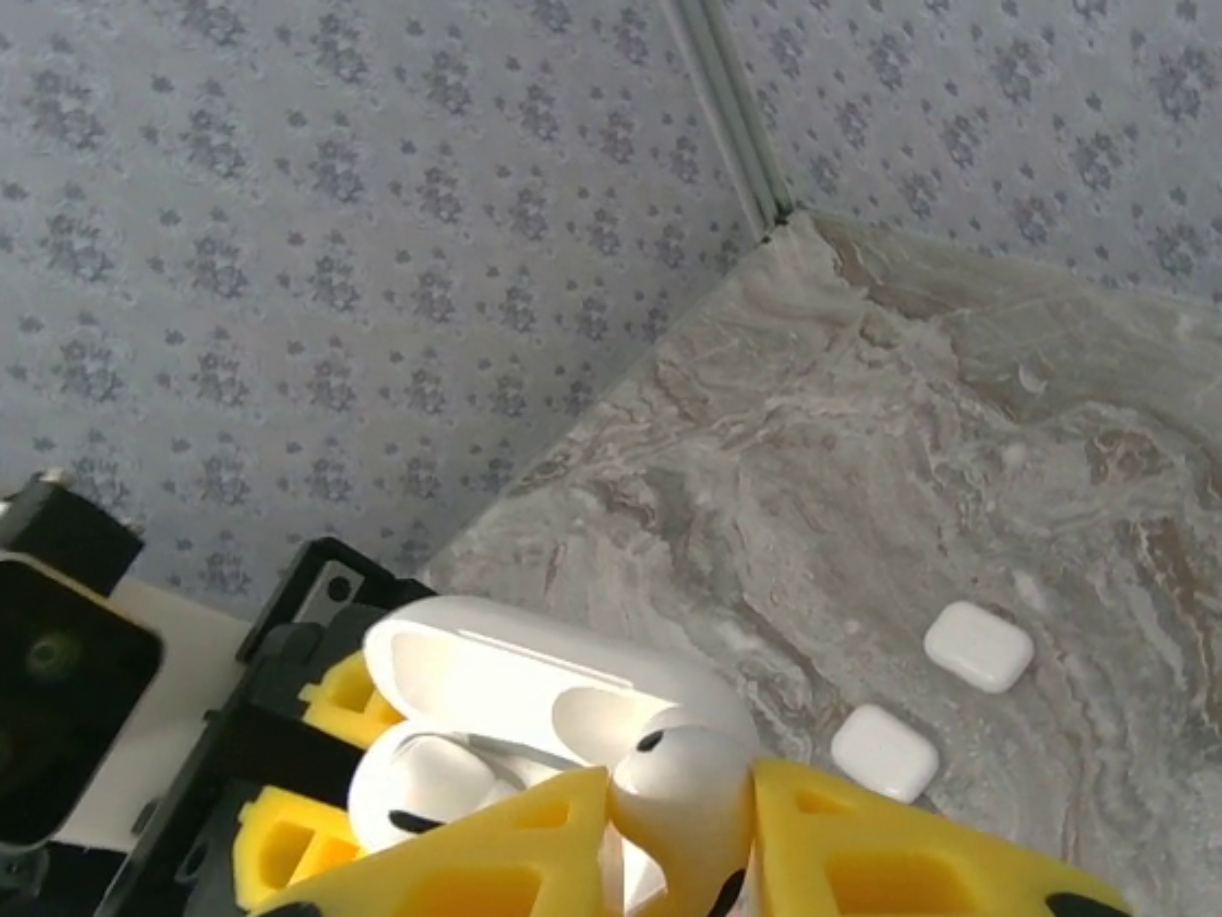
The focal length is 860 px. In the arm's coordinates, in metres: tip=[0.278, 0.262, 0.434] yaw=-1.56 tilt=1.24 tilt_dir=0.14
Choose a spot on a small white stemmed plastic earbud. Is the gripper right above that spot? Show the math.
Small white stemmed plastic earbud: at (681, 787)
Going straight down, the gripper lands at: (683, 805)
Offset right in the image ≈ 0.004 m
Offset up in the image ≈ -0.003 m
Image right, in the arm's axes = (cos(yaw), sin(yaw)) = (cos(-1.56), sin(-1.56)) = (0.011, -1.000)
Image up, in the arm's axes = (-sin(yaw), cos(yaw)) = (1.000, 0.011)
Move = offset right * image right + offset up * image up = 0.004 * (0.011, -1.000) + (-0.003) * (1.000, 0.011) = (-0.003, -0.004) m
New position = tip + move = (0.278, 0.262) + (-0.003, -0.004) = (0.275, 0.258) m
Distance to move = sqrt((-0.003)^2 + (-0.004)^2) = 0.005 m
Lined up (within 0.02 m)? 0.005 < 0.02, so yes
